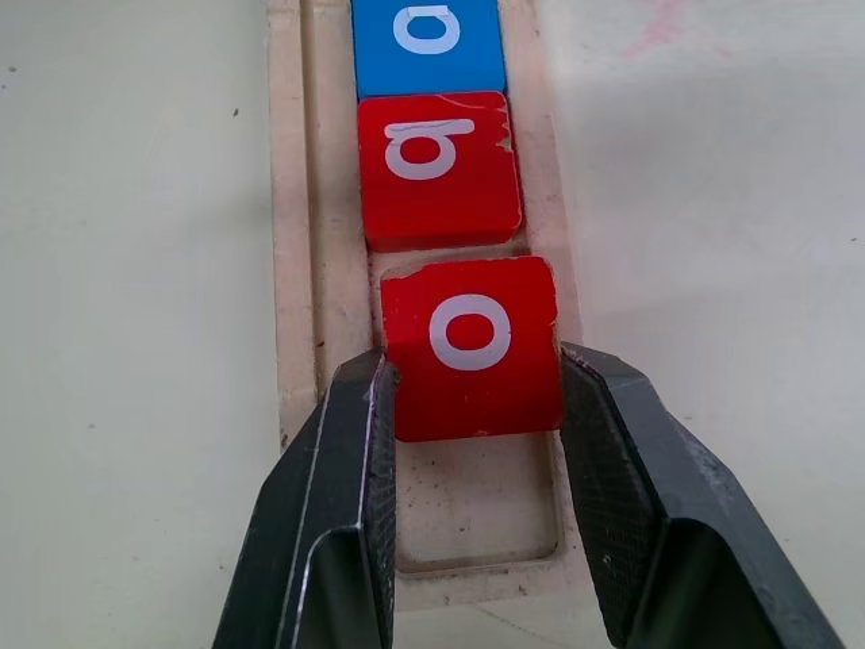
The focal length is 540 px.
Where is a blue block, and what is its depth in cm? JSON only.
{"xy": [449, 53], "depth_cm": 11.4}
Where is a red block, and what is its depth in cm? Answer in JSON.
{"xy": [469, 325], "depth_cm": 9.3}
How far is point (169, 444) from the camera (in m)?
0.105
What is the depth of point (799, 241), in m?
0.114
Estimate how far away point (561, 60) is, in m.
0.121
